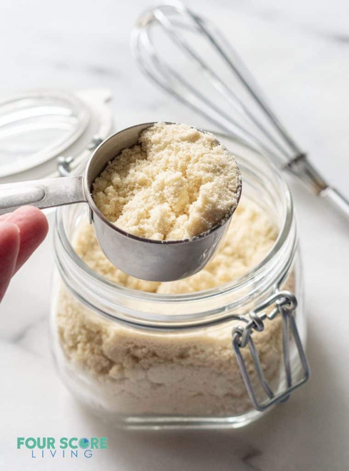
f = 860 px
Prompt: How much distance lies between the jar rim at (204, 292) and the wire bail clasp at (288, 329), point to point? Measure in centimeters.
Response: About 5.5 centimeters apart.

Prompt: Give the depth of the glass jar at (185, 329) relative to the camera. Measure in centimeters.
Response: Close to 34.5 centimeters.

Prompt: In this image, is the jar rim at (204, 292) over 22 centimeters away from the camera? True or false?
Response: True

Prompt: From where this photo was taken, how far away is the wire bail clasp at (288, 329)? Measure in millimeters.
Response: About 371 millimeters.

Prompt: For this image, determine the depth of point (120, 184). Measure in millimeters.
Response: About 333 millimeters from the camera.

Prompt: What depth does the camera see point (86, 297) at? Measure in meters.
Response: The depth is 0.356 meters.

